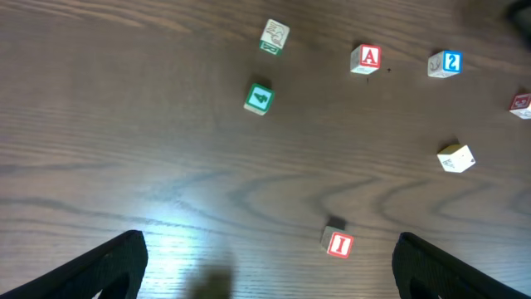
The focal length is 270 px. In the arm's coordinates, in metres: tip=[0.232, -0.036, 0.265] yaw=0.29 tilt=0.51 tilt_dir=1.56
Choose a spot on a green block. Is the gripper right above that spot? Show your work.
Green block: pixel (260, 96)
Spot straight below the gripper: (232, 179)
Error right in the image ≈ 0.032 m
Error up in the image ≈ 0.107 m
Image right, in the arm's axes = (cos(yaw), sin(yaw)) = (cos(0.29), sin(0.29)) = (0.958, 0.286)
Image up, in the arm's axes = (-sin(yaw), cos(yaw)) = (-0.286, 0.958)
Move = error right × image right + error up × image up = 0.032 × (0.958, 0.286) + 0.107 × (-0.286, 0.958) = (0.000, 0.112) m
Target = tip + move = (0.232, -0.036) + (0.000, 0.112) = (0.232, 0.076) m
Length of the move = √(0.000² + 0.112²) = 0.112 m
Lined up (within 0.02 m)? 0.112 ≥ 0.02, so no
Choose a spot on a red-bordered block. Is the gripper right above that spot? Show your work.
Red-bordered block: pixel (342, 241)
Spot straight below the gripper: (232, 179)
Error right in the image ≈ 0.144 m
Error up in the image ≈ -0.080 m
Image right, in the arm's axes = (cos(yaw), sin(yaw)) = (cos(0.29), sin(0.29)) = (0.958, 0.286)
Image up, in the arm's axes = (-sin(yaw), cos(yaw)) = (-0.286, 0.958)
Move = error right × image right + error up × image up = 0.144 × (0.958, 0.286) + (-0.080) × (-0.286, 0.958) = (0.161, -0.035) m
Target = tip + move = (0.232, -0.036) + (0.161, -0.035) = (0.393, -0.071) m
Length of the move = √(0.161² + (-0.035)²) = 0.165 m
Lined up (within 0.02 m)? 0.165 ≥ 0.02, so no
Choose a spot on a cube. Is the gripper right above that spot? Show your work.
Cube: pixel (445, 62)
Spot straight below the gripper: (232, 179)
Error right in the image ≈ 0.296 m
Error up in the image ≈ 0.169 m
Image right, in the arm's axes = (cos(yaw), sin(yaw)) = (cos(0.29), sin(0.29)) = (0.958, 0.286)
Image up, in the arm's axes = (-sin(yaw), cos(yaw)) = (-0.286, 0.958)
Move = error right × image right + error up × image up = 0.296 × (0.958, 0.286) + 0.169 × (-0.286, 0.958) = (0.235, 0.247) m
Target = tip + move = (0.232, -0.036) + (0.235, 0.247) = (0.467, 0.211) m
Length of the move = √(0.235² + 0.247²) = 0.341 m
Lined up (within 0.02 m)? 0.341 ≥ 0.02, so no
